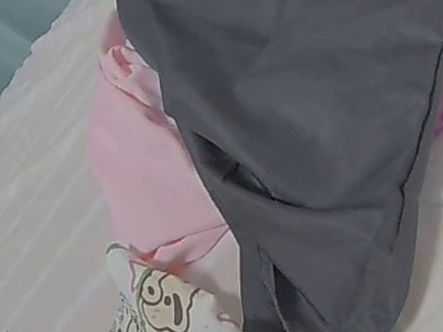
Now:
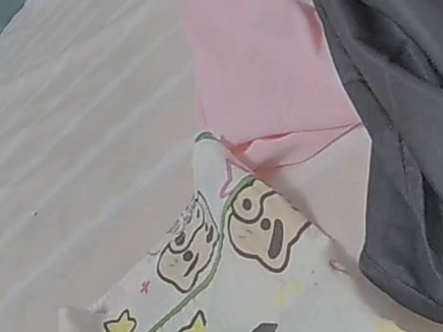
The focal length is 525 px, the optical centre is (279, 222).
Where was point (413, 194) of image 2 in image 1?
[268, 279]
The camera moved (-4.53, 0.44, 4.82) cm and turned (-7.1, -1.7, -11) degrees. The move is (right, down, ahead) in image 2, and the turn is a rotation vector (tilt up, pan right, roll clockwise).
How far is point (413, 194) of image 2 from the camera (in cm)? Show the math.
Match in image 1: (268, 279)
Lens distortion: small
Without the rotation = (268, 279) rotated by (7.1, 1.7, 11) degrees = (279, 212)
Parallax in x = 279 - 413 = -134 px
Pixels from centre = 279 - 279 = 0 px
Depth = (focal length * move right - pixels from centre * move ahead) / parallax = (525 * (-4.53) - 0 * 4.82) / (-134) = (-2378.25 - 0) / (-134) = -2378.25 / (-134) = 17.7 cm
